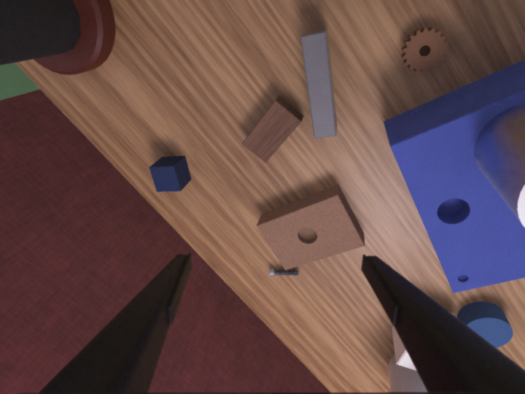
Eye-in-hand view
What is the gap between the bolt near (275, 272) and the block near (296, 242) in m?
0.013
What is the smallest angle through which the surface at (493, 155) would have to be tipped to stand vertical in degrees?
0
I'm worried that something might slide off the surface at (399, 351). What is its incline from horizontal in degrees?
89
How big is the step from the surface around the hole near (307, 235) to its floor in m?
0.006
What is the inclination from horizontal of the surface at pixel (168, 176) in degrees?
0
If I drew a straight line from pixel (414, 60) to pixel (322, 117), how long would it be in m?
0.073
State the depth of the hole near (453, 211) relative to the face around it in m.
0.014
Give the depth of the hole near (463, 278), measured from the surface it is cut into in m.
0.003
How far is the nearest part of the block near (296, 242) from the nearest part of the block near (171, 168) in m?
0.078
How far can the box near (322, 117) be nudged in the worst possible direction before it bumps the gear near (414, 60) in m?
0.050
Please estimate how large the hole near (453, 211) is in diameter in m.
0.021
